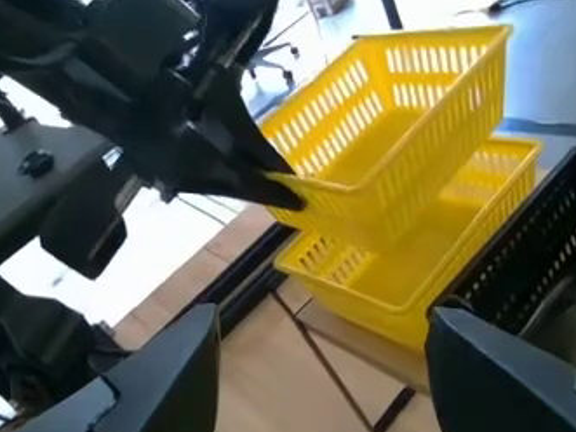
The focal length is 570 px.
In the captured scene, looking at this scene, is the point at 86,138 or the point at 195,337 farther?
the point at 86,138

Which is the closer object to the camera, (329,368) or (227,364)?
(329,368)

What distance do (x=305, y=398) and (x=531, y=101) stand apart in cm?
233.1

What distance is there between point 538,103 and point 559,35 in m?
0.633

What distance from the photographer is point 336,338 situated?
1.284ft

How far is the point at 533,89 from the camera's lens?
2.586 metres

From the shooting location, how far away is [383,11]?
368.4 cm

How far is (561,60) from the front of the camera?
2681mm

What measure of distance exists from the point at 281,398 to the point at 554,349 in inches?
12.45

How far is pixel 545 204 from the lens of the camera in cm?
32.0

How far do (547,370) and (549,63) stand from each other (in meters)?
2.977

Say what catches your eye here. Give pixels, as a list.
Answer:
- yellow basket [420,270]

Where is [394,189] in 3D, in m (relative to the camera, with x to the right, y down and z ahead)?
(0.056, -0.014, 0.302)

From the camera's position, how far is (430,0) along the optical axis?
12.922ft

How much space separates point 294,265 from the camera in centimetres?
40.6

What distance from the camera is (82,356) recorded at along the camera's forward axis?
0.560m

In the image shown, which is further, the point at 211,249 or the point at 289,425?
the point at 211,249

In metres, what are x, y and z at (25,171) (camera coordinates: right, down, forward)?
(-0.470, -0.079, 0.994)
